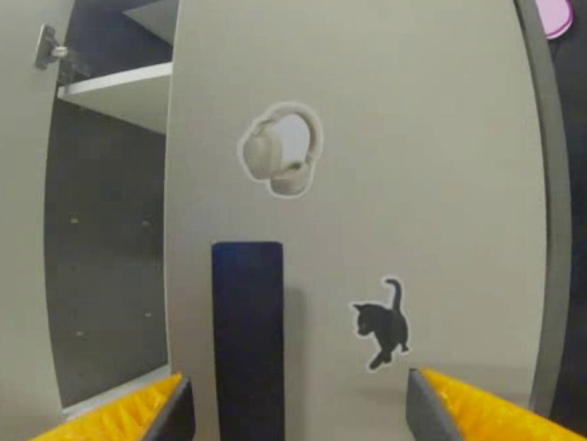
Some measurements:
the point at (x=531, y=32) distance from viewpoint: 10 inches
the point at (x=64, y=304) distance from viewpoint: 19 inches
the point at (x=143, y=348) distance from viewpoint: 25 inches
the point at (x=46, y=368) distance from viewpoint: 17 inches
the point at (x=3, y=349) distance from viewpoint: 14 inches
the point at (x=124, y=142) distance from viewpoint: 23 inches
